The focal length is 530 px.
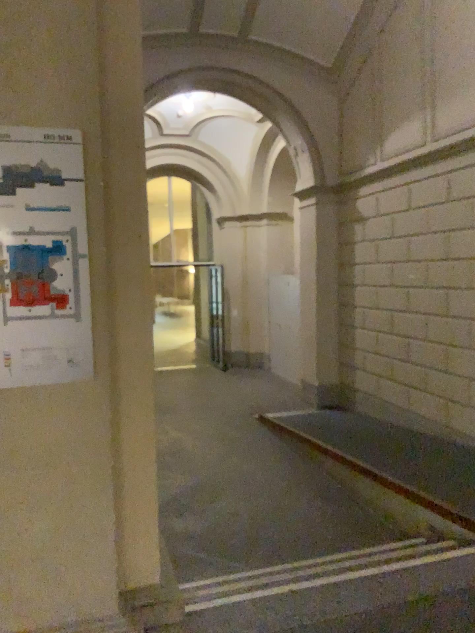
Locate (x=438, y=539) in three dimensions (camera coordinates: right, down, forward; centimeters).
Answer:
(125, 141, 337)

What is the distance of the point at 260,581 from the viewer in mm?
2795

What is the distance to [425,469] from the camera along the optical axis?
4387mm

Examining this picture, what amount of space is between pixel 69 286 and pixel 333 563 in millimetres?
2220

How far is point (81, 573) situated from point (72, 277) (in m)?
1.12

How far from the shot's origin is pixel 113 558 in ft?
6.77

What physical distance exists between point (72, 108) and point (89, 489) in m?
1.38

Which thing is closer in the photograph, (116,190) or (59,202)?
(59,202)

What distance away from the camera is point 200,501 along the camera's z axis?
4664 millimetres

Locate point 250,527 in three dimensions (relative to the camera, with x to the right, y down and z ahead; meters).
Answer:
(0.09, 1.64, 4.12)

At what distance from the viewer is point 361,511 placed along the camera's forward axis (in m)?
4.28

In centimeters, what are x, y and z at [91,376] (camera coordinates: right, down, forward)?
(-54, 22, 196)

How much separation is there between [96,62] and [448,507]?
128 inches

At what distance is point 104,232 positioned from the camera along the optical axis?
6.66ft

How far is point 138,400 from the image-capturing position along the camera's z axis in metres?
2.16

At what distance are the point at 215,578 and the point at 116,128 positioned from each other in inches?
88.6

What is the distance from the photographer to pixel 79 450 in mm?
1979

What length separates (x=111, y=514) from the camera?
80.0 inches

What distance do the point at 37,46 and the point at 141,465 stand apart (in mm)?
1601
